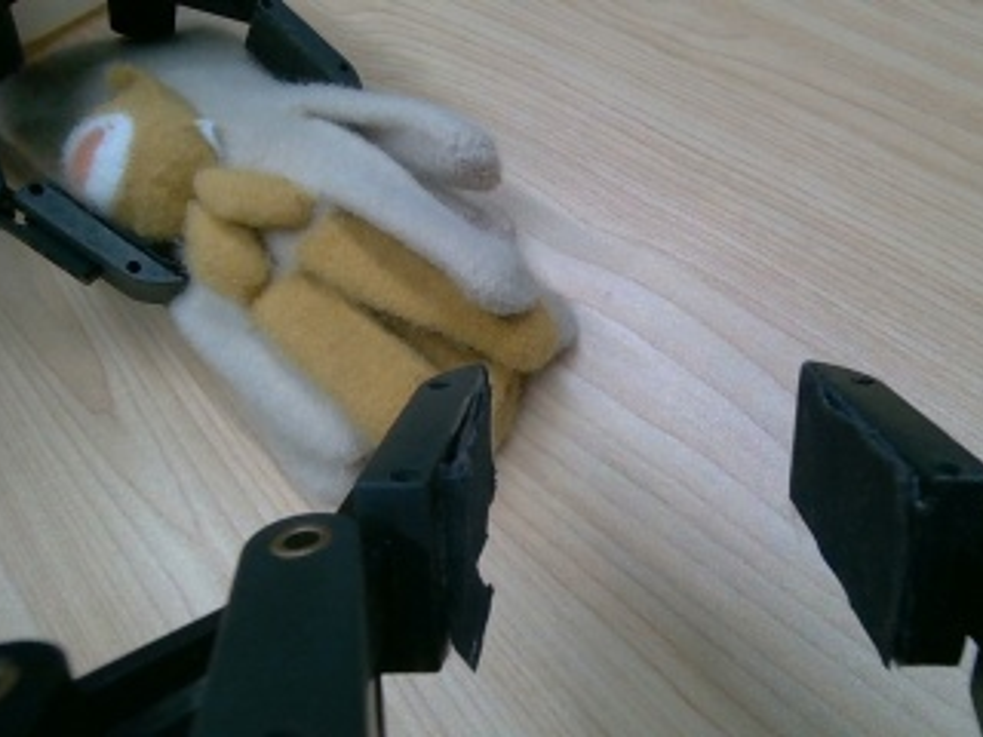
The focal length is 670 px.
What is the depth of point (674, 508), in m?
0.158
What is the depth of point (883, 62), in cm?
22.6
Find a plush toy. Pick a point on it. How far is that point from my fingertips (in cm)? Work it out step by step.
Where the fingertips would meet: at (641, 407), depth ≈ 11.2 cm
Plush toy: at (360, 290), depth ≈ 16.2 cm
Forward = object depth − fingertip depth = 16.2 − 11.2 = 5.0 cm
Right of the fingertips ≈ -6.4 cm
Down from the fingertips ≈ -2.5 cm
Straight-line distance = √(forward² + right² + down²) = √(5.0² + (-6.4)² + (-2.5)²) = 8.5 cm
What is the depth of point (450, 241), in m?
0.159
